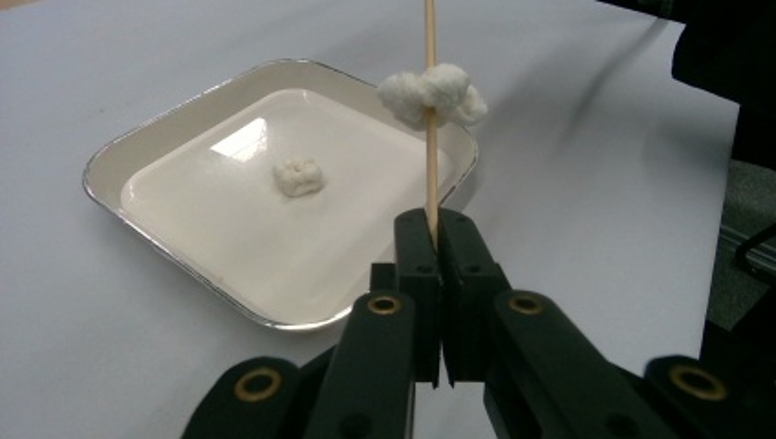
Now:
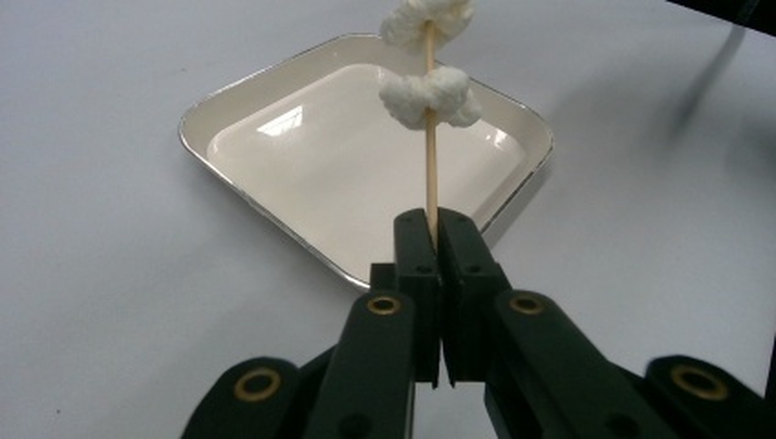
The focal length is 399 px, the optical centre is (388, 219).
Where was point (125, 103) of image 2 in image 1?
[37, 149]
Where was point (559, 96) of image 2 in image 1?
[485, 105]
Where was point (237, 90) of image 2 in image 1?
[154, 128]
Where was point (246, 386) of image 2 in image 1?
on the gripper
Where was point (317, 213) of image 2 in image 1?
[241, 247]
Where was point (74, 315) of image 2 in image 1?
out of view
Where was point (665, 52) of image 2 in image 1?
[586, 54]
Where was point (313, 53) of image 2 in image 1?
[235, 84]
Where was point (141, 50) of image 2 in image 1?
[56, 91]
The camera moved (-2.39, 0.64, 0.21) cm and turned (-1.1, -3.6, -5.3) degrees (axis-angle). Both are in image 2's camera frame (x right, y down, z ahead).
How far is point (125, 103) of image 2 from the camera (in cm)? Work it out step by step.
Match in image 1: (37, 149)
Lens distortion: small
Corrected for the turn = (37, 149) rotated by (1.1, 3.6, 5.3) degrees = (86, 115)
Parallax in x = 86 − 125 = -39 px
Pixels from centre = 86 − 388 = -302 px
Depth = (focal length × move right − pixels from centre × move ahead) ÷ parallax = (399 × (-2.39) − (-302) × 0.21) ÷ (-39) = (-953.61 − (-63.42)) ÷ (-39) = -890.19 ÷ (-39) = 22.8 cm
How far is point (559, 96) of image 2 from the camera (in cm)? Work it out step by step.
Match in image 1: (485, 105)
Lens distortion: small
Corrected for the turn = (485, 105) rotated by (1.1, 3.6, 5.3) degrees = (523, 105)
Parallax in x = 523 − 559 = -36 px
Pixels from centre = 523 − 388 = 135 px
Depth = (focal length × move right − pixels from centre × move ahead) ÷ parallax = (399 × (-2.39) − 135 × 0.21) ÷ (-36) = (-953.61 − 28.35) ÷ (-36) = -981.96 ÷ (-36) = 27.3 cm
